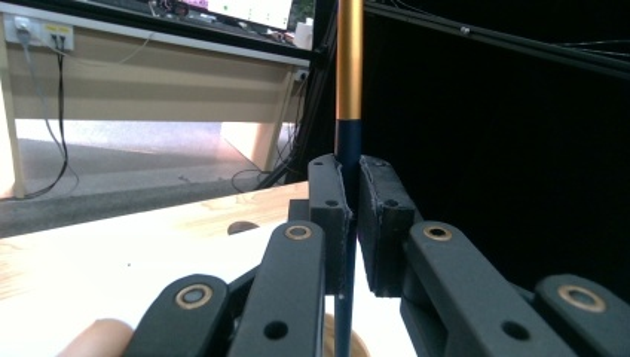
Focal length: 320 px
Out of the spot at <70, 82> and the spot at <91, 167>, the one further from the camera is the spot at <91, 167>.
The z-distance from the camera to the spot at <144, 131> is 2.09 meters.
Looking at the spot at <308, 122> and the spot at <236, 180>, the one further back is the spot at <236, 180>.
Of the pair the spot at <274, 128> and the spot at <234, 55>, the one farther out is the spot at <274, 128>.
